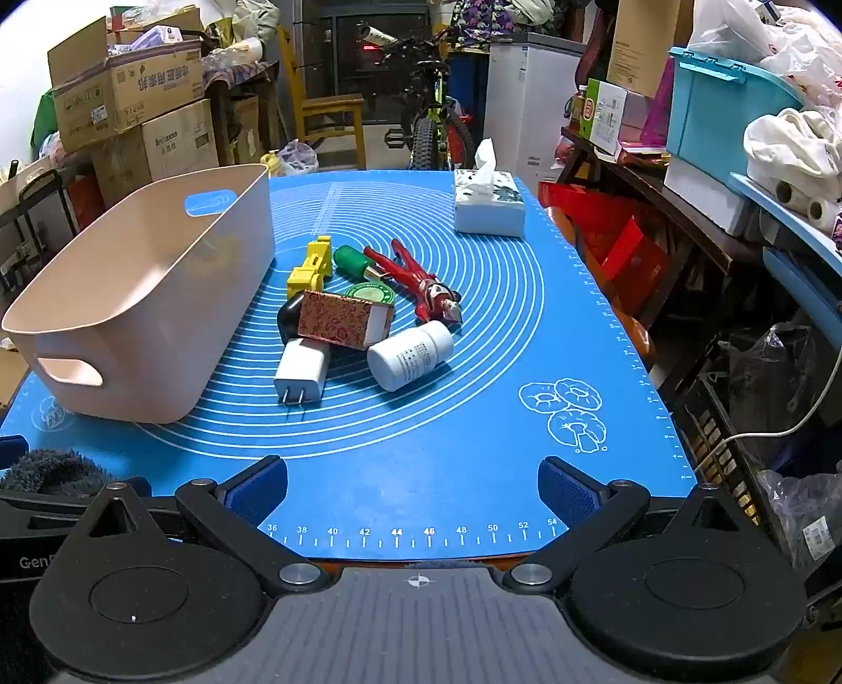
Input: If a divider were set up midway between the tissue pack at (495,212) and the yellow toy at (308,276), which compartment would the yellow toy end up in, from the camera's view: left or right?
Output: left
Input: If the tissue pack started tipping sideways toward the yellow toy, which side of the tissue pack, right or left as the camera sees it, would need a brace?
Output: left
